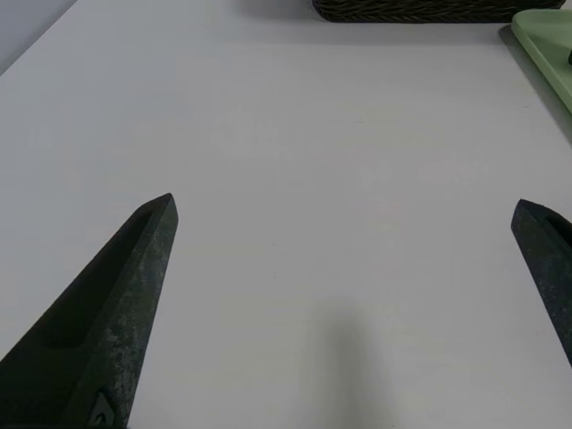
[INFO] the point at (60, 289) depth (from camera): 21.5 centimeters.
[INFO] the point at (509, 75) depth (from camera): 35.1 centimeters.
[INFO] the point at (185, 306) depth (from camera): 20.5 centimeters.
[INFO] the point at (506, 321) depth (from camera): 19.3 centimeters.
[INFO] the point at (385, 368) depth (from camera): 18.0 centimeters.
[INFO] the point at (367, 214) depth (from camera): 24.4 centimeters.
